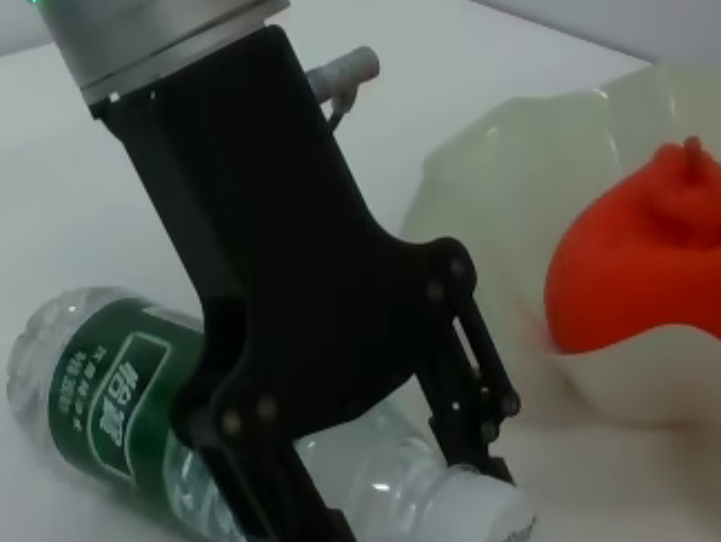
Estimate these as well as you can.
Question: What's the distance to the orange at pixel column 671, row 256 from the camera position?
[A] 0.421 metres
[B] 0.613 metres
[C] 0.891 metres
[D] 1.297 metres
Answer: [A]

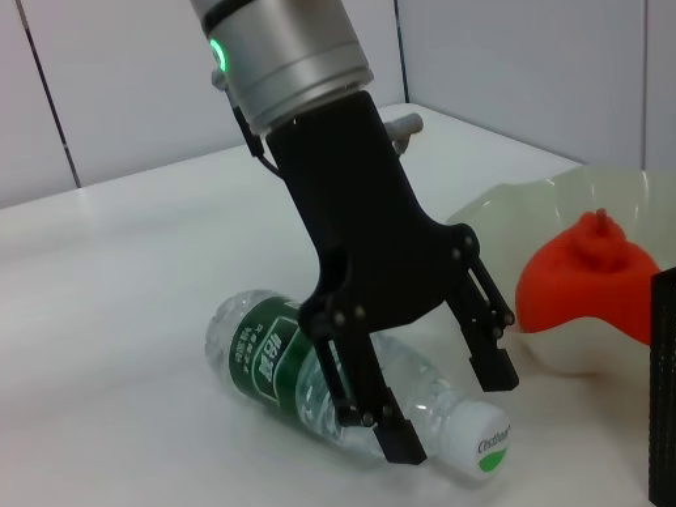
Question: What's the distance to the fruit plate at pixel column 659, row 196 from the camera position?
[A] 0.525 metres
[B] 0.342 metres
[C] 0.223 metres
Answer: [A]

